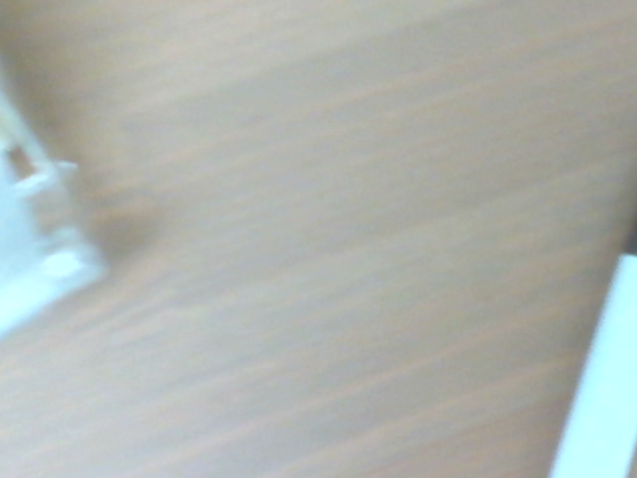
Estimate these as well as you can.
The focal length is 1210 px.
How far into the scene is pixel (499, 346), counting from the camera?
a) 287 mm
b) 576 mm
a)

What depth does the camera see pixel (47, 400) at?
a) 587 mm
b) 286 mm
c) 140 mm
d) 1203 mm
b)

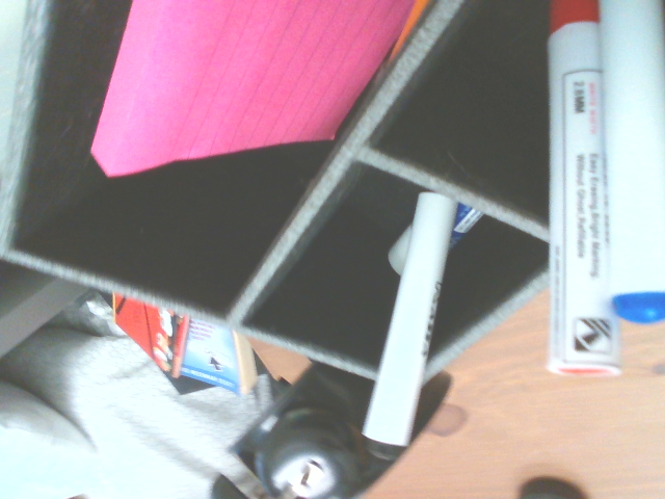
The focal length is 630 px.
How far into the scene is pixel (611, 464), counting from the camera?
a) 582 mm
b) 304 mm
b)

What depth does the camera see pixel (446, 475) at?
a) 357 mm
b) 690 mm
a)

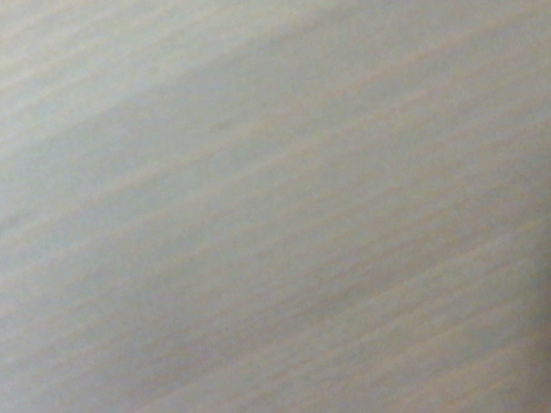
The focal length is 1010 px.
How far into the scene is pixel (278, 295), counting from the camera?
a) 405 mm
b) 825 mm
c) 98 mm
d) 199 mm
d)

What depth does the camera see pixel (85, 67) at?
a) 294 mm
b) 437 mm
c) 197 mm
c)

